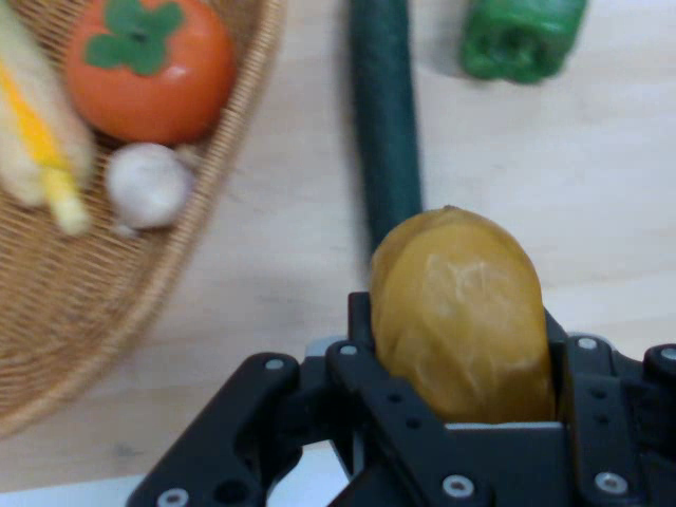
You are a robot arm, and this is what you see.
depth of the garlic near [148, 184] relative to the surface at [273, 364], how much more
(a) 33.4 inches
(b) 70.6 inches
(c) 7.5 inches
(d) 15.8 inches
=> (c)
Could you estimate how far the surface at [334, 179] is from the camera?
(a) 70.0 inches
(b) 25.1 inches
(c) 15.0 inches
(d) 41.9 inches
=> (c)
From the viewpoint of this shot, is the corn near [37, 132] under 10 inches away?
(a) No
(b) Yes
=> (a)
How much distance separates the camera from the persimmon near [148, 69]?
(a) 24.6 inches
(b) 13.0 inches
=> (b)
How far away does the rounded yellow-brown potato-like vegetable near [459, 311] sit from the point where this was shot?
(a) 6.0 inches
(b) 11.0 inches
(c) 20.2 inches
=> (a)
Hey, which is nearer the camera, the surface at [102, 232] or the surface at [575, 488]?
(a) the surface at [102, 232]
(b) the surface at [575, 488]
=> (b)
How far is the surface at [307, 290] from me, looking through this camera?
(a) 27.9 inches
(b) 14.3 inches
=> (b)
